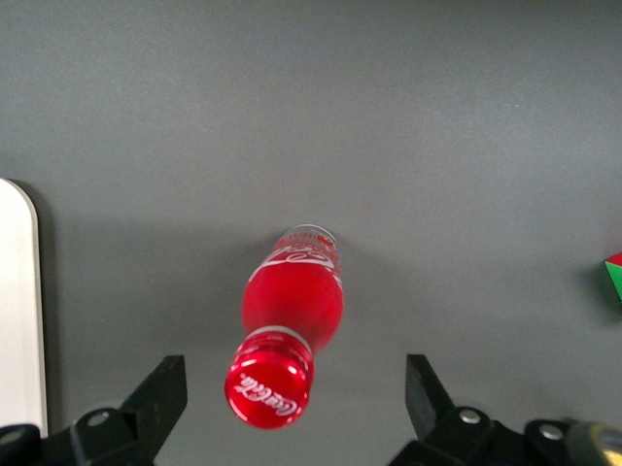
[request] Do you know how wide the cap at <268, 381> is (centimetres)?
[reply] 2.8
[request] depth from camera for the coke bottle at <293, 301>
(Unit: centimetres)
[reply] 16.0
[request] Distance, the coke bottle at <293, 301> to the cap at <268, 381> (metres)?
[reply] 0.042
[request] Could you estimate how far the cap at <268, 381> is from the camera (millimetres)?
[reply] 123
